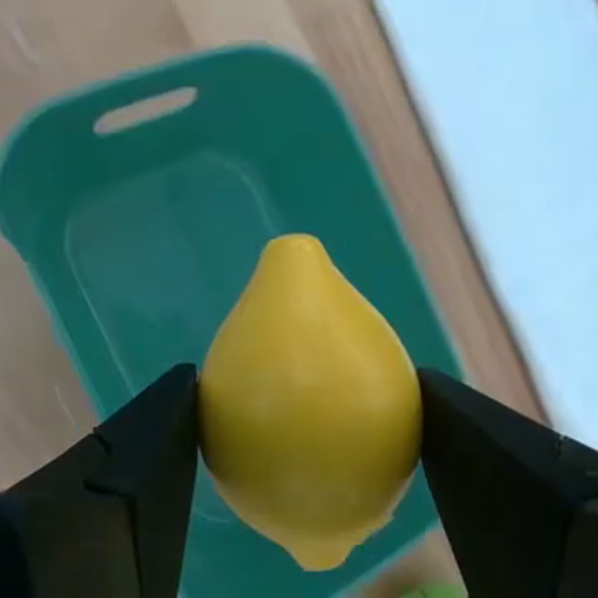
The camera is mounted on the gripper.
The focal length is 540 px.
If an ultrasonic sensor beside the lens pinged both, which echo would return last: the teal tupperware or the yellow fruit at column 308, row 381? the teal tupperware
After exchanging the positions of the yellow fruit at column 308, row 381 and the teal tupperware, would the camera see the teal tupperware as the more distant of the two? no
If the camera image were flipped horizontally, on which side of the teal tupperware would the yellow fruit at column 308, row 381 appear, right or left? left
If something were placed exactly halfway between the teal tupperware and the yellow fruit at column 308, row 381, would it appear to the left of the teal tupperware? no
